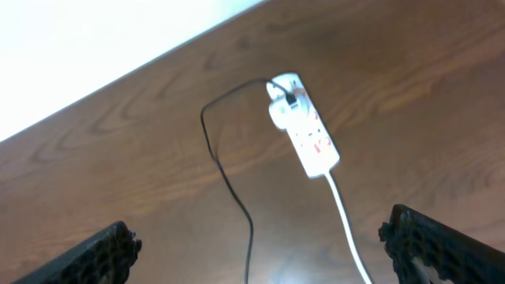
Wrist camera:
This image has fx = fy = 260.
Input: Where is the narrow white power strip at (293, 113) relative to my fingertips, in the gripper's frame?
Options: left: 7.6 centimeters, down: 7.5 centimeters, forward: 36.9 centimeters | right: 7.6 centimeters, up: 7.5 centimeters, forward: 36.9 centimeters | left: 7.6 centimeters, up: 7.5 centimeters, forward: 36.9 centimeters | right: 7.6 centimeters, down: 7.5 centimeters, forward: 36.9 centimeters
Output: right: 7.6 centimeters, down: 7.5 centimeters, forward: 36.9 centimeters
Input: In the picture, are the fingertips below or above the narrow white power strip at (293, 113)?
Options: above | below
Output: below
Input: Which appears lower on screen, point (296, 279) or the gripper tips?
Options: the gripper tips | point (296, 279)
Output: point (296, 279)
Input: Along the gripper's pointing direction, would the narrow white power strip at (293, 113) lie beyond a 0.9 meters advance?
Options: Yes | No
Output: No
